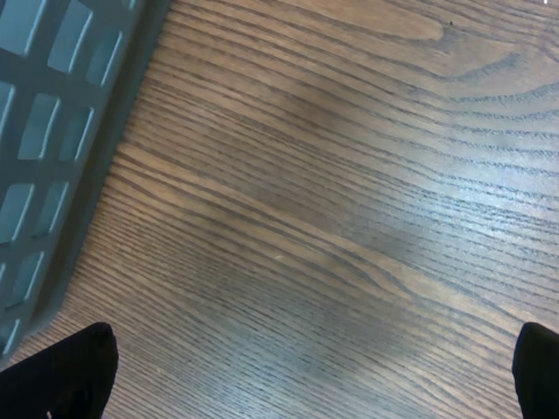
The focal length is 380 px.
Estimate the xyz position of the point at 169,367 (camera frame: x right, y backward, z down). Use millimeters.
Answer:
(-65, -231, 95)

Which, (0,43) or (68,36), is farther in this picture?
(68,36)

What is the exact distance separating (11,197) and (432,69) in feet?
0.657

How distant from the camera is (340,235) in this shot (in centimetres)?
20.6

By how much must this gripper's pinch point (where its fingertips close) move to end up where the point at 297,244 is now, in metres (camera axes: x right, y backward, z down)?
(0.004, -0.116, -0.014)

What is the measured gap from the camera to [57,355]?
3.08 inches

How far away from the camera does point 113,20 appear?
0.554 ft

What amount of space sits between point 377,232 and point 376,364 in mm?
74

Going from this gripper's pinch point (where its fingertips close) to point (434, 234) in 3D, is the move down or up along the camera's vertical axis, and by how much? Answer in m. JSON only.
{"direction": "up", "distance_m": 0.021}

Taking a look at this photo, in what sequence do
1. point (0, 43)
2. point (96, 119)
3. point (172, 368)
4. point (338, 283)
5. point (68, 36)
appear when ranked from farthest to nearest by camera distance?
point (172, 368), point (338, 283), point (96, 119), point (68, 36), point (0, 43)

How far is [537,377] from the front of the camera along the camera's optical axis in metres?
0.073

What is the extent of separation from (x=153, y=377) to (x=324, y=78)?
0.202 m

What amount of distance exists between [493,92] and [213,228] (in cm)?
16.8

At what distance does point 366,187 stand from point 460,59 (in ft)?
0.270

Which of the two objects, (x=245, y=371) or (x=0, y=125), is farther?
(x=245, y=371)

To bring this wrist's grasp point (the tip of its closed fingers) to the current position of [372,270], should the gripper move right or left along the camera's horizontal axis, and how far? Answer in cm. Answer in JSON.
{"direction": "right", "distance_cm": 4.4}

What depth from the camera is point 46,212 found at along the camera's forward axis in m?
0.179

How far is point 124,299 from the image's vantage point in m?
0.235

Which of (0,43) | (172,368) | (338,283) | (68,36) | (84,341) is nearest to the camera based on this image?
(84,341)

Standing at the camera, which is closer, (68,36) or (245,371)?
(68,36)

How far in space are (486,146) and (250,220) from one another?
0.132 metres

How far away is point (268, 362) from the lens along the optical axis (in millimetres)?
218

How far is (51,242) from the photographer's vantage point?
19.4 cm

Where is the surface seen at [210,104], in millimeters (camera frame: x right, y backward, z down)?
(-39, -219, -60)

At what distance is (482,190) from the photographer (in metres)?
0.190

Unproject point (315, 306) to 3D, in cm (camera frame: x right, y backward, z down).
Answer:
(2.0, -21.1, 5.4)

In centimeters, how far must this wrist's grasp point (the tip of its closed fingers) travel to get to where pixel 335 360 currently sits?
12.8
